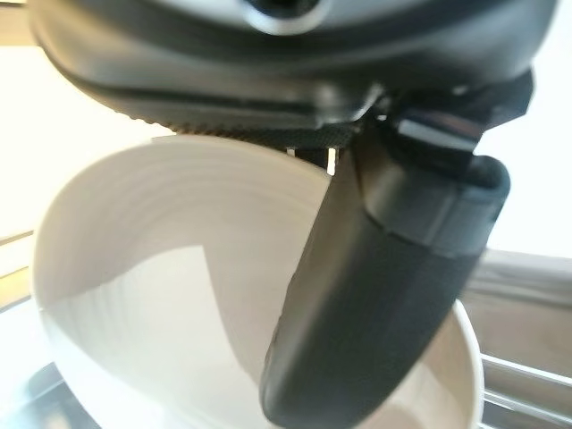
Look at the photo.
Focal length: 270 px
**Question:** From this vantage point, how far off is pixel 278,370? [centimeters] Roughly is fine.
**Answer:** 8

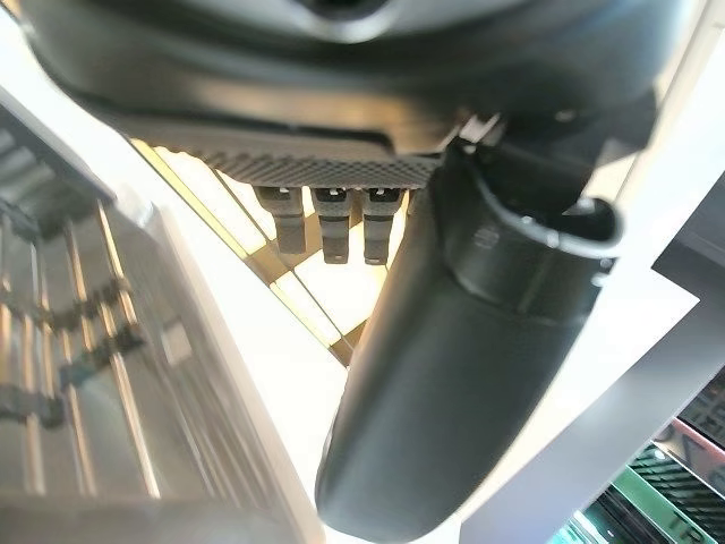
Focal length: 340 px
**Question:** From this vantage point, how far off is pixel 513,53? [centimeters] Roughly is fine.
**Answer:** 4

